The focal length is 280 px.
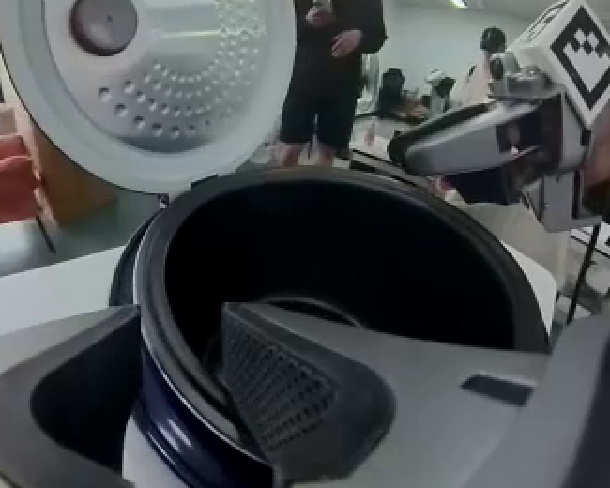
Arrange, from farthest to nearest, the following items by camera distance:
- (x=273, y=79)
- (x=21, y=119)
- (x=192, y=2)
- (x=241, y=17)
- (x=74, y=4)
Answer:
(x=21, y=119) → (x=273, y=79) → (x=241, y=17) → (x=192, y=2) → (x=74, y=4)

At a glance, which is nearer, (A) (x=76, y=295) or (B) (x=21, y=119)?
(A) (x=76, y=295)

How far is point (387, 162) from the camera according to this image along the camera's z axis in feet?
6.36

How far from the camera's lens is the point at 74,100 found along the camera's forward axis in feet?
0.37

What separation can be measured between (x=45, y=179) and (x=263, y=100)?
1.71 metres

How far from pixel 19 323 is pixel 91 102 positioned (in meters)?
0.36

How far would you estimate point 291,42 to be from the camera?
251mm

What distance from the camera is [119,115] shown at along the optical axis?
0.15 meters

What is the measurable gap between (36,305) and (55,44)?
39.6cm

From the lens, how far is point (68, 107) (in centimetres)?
11.0

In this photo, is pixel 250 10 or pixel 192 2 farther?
pixel 250 10

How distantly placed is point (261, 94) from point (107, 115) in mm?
161

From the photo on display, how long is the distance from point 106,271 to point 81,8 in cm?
41.9

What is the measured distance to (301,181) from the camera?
0.25 meters

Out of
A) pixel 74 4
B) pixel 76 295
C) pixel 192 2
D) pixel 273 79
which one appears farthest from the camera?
pixel 76 295

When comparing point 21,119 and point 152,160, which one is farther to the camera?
point 21,119

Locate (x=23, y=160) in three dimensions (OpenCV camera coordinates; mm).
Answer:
(-1305, -338, 854)

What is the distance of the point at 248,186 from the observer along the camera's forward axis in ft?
0.72

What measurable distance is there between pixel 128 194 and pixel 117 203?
15.5 centimetres

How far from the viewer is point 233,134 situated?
24.4cm

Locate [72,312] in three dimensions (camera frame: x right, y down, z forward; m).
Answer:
(-0.312, 0.121, 0.319)

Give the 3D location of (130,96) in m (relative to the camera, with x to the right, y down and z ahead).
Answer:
(-0.111, -0.098, 0.146)

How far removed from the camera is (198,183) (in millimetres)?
214
